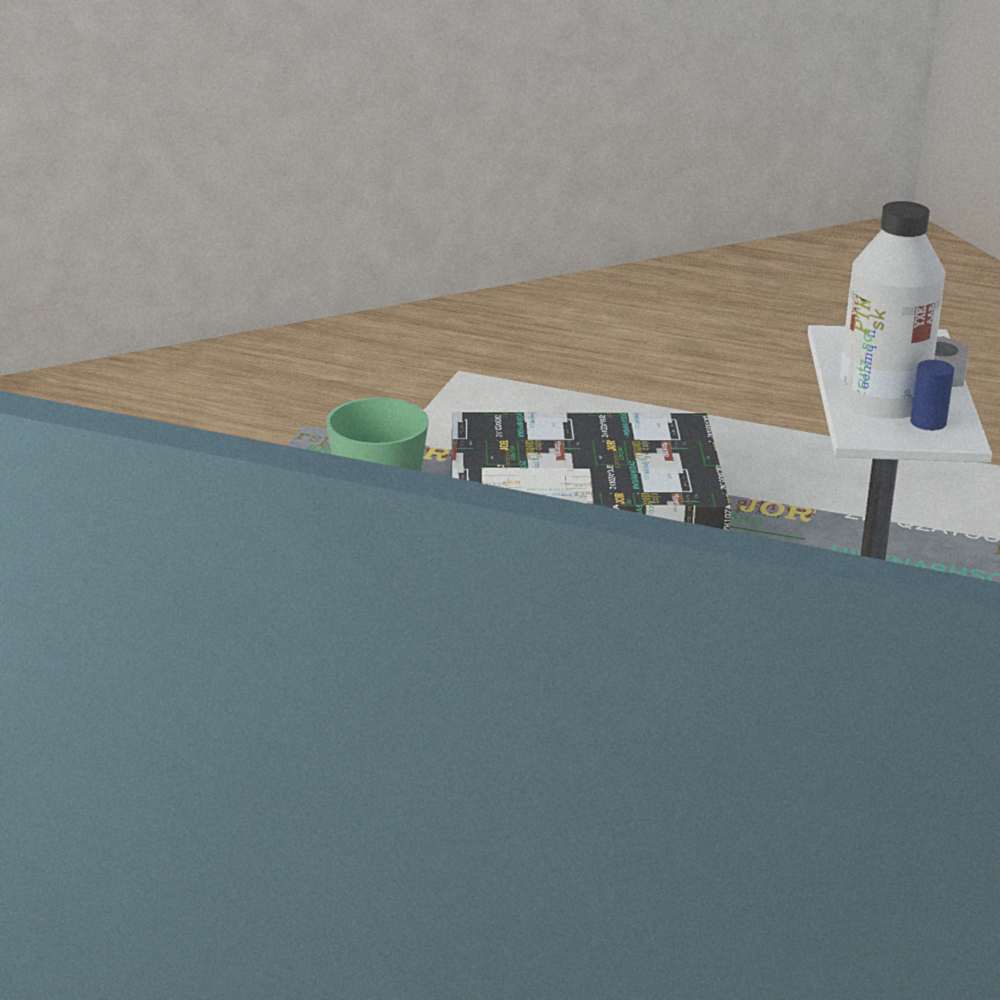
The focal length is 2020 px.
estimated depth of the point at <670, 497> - 5.2 feet
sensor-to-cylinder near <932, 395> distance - 4.3 feet
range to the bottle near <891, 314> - 4.3 feet
